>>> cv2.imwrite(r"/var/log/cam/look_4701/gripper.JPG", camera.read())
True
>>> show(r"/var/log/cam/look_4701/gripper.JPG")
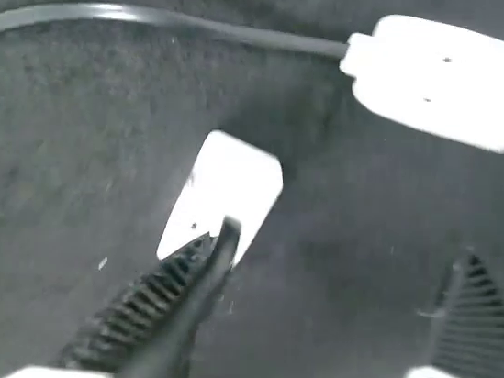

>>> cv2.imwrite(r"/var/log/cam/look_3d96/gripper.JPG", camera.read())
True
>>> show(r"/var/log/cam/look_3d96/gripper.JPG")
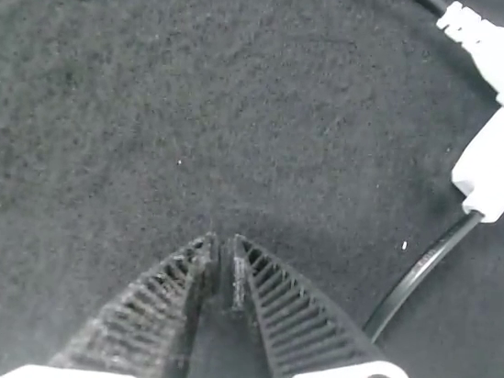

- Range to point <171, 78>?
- Roughly 15.8 centimetres
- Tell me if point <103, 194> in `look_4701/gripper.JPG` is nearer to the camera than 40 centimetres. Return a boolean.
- True
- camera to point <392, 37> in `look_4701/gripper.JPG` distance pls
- Roughly 13.9 centimetres
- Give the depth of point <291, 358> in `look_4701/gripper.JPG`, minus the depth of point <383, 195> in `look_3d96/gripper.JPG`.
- 3.8 centimetres
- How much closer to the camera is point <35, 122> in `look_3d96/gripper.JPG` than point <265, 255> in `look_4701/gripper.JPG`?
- 2.6 centimetres
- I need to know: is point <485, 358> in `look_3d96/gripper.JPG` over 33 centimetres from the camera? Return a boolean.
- False
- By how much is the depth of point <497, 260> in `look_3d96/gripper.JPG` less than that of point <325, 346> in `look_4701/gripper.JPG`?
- 3.5 centimetres
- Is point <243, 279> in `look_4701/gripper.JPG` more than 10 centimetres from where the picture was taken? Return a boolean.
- True
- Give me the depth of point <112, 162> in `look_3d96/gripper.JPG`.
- Roughly 15.5 centimetres
